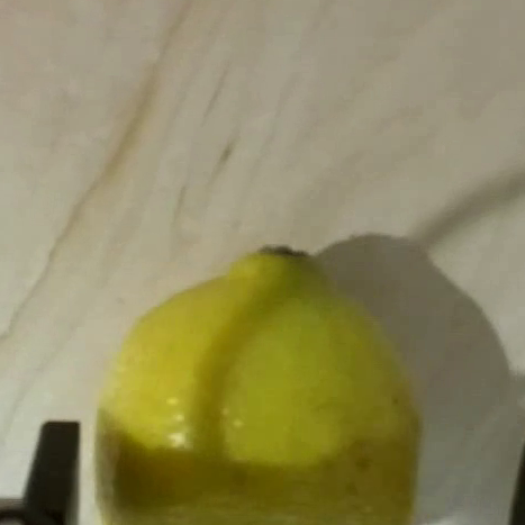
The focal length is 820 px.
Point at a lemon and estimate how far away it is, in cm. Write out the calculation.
Location: (254, 407)
Edges: (100, 512), (406, 383)
Apparent span = √((406 - 100)² + (512 - 383)²) = 332 px
Actual span ≈ 6.4 cm
Depth = focal length · actual span / apparent span = 820 · 6.4 / 332 = 15.8 cm
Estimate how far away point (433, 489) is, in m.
0.217
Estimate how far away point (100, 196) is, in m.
0.191
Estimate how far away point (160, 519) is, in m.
0.151
